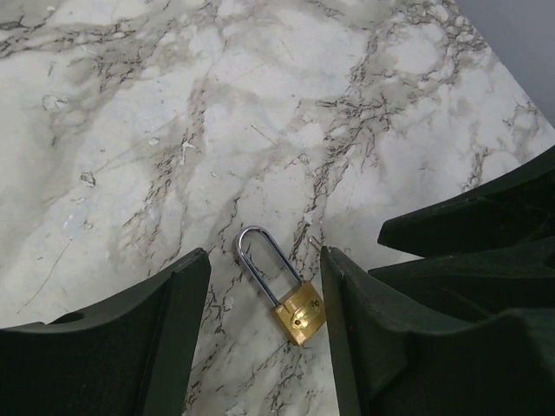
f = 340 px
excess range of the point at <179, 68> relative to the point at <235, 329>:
0.029 m
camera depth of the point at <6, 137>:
0.165 m
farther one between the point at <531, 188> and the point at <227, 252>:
The point at <227, 252>
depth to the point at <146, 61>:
0.209 m
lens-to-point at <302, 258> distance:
0.221 m
